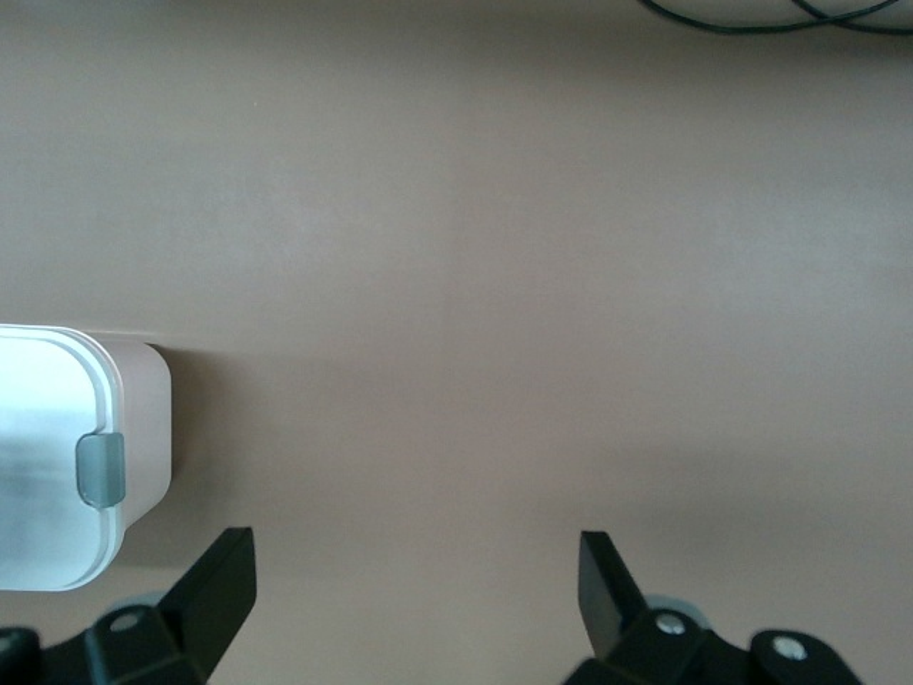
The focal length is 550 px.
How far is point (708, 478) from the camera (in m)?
0.620
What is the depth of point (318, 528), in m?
0.635
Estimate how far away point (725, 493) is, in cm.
62.0
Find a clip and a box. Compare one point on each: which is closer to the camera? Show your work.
Clip: pixel (101, 468), depth ≈ 48.0 cm
Box: pixel (140, 427), depth ≈ 54.0 cm
Comparison: 48.0 < 54.0
Closer: clip
